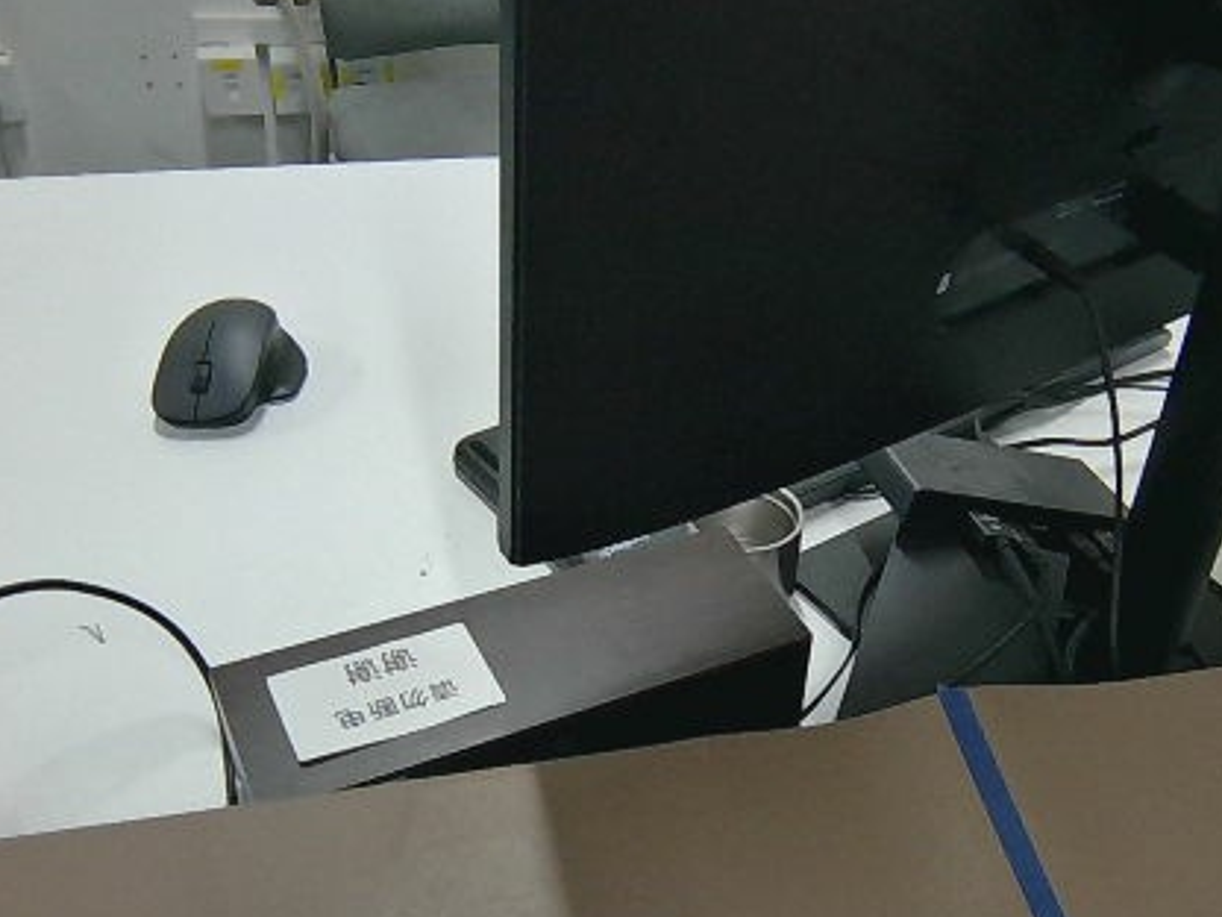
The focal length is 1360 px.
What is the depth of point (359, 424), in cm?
75.9
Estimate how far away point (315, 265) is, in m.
0.879
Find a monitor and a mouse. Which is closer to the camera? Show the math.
Monitor: pixel (829, 183), depth ≈ 43.0 cm
Mouse: pixel (230, 360), depth ≈ 74.6 cm
Comparison: 43.0 < 74.6
Closer to the camera: monitor
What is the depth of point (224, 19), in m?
2.025
